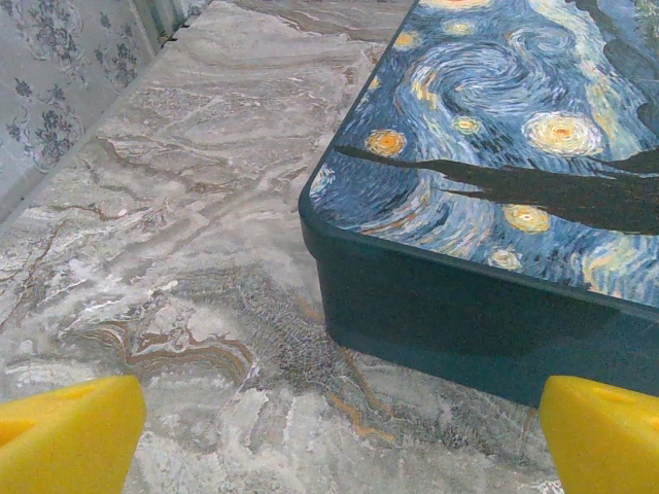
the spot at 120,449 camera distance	0.09 m
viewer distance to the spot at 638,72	0.14 m
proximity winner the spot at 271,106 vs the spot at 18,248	the spot at 18,248
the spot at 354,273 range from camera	0.12 m
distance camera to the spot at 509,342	0.12 m
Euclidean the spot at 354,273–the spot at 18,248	0.20 m
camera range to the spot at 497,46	0.16 m
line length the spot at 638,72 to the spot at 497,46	0.05 m
